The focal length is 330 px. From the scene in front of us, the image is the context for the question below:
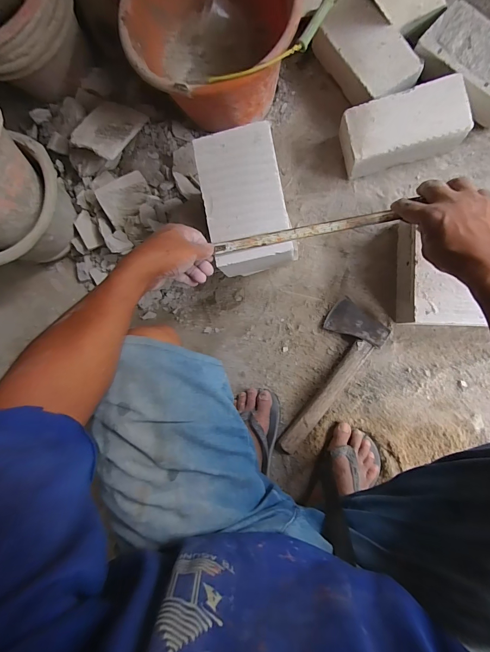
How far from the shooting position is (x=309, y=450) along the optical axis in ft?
2.02

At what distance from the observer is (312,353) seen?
654 mm

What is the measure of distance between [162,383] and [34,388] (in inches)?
4.61

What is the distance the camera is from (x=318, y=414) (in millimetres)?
616

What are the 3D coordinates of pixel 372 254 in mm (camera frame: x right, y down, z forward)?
(249, -140, 638)

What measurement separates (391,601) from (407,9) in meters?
0.83

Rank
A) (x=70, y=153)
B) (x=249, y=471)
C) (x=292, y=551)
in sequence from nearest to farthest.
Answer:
(x=292, y=551), (x=249, y=471), (x=70, y=153)

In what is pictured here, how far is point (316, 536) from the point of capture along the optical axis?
1.234 feet

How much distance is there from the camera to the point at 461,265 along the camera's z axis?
37.1cm

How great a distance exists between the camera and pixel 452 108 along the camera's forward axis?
0.55 metres

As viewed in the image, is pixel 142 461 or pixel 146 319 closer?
pixel 142 461

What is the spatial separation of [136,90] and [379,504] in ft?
2.96

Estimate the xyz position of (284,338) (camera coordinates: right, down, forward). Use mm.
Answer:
(82, 26, 666)

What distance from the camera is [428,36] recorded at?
22.23 inches

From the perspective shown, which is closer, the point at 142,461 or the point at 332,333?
the point at 142,461

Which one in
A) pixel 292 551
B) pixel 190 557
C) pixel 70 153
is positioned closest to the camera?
pixel 190 557

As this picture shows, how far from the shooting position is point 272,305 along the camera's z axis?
67.5 centimetres

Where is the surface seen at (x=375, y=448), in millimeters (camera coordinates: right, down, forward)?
(240, 227, 600)

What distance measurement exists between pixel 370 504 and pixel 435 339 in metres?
0.36

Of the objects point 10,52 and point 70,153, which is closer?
point 10,52

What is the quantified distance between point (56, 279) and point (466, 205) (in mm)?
786

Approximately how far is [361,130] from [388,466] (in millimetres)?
604

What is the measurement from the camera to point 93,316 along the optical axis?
1.067 feet
